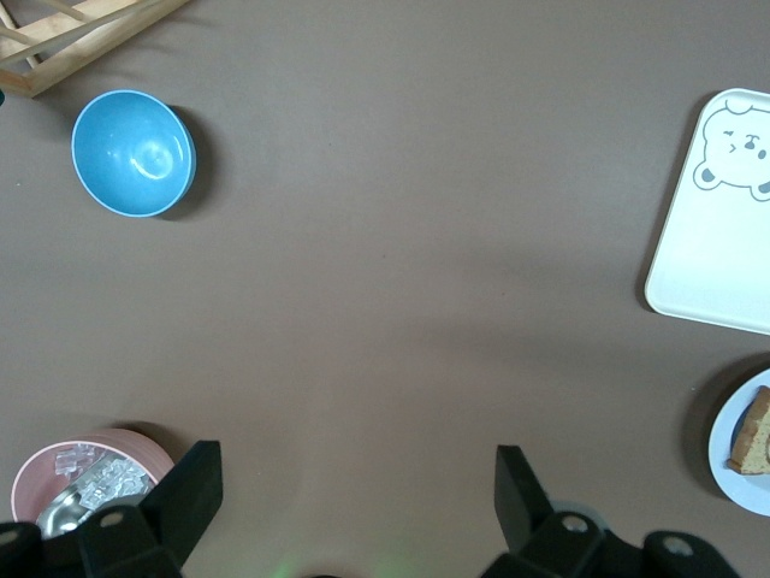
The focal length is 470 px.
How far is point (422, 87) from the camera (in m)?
0.537
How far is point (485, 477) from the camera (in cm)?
63.9
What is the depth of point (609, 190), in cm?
55.5
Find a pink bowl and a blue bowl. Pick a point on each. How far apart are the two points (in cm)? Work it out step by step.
Pink bowl: pixel (40, 485), depth ≈ 59.6 cm
Blue bowl: pixel (132, 152), depth ≈ 54.4 cm
Offset across the image ≈ 43.9 cm
Depth offset = 59.6 - 54.4 = 5.2 cm
Total distance = sqrt(offset across the image^2 + depth offset^2) = sqrt(43.9^2 + 5.2^2) = 44.2 cm
